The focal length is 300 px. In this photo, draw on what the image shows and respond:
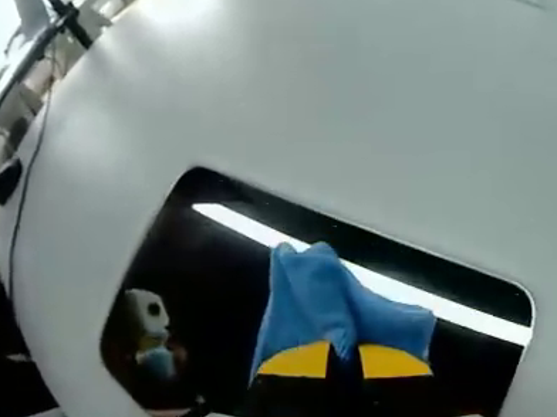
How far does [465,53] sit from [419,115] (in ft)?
0.279

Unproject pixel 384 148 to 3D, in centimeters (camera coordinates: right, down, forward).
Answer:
(6.2, -3.6, 16.8)

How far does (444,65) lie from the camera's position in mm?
180

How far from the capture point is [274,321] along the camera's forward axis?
128mm

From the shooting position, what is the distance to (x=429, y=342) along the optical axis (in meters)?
0.115

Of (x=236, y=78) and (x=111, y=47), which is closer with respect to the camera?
(x=236, y=78)

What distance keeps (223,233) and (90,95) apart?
0.351 metres

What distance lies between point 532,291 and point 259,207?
0.521ft

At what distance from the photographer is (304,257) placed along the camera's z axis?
0.129 meters

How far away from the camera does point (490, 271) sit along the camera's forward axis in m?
0.120

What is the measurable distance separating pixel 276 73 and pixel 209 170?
99mm

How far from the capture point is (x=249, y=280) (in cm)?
15.8

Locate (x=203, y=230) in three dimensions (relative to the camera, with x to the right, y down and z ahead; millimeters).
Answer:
(-46, 13, 181)

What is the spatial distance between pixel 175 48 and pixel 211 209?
24.3 cm

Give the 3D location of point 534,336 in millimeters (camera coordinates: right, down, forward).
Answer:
(123, 66, 98)

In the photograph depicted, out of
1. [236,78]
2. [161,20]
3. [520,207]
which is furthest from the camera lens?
[161,20]

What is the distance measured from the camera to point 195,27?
0.321 meters

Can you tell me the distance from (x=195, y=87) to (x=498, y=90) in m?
0.252

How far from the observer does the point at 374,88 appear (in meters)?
0.189

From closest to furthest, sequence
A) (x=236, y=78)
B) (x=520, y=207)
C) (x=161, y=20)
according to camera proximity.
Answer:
(x=520, y=207)
(x=236, y=78)
(x=161, y=20)

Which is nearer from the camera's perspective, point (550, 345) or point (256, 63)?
point (550, 345)

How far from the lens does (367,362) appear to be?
89mm

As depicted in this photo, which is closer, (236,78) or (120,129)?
(236,78)
